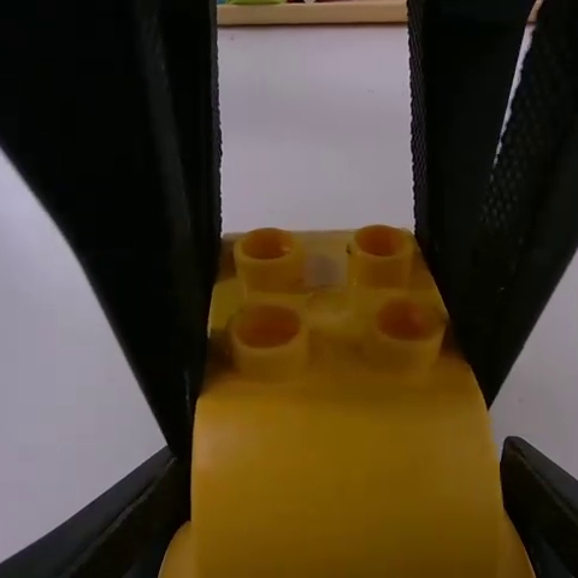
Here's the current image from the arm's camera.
> Find the depth of the yellow block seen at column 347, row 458.
a: 5.2 cm
b: 3.5 cm
a: 5.2 cm
> Before grasping the yellow block, what lateral and vertical alignment move is needed?
a: 0.1 cm to the left, then 3.4 cm down
b: 0.1 cm to the left, then 3.4 cm up
b: 0.1 cm to the left, then 3.4 cm up
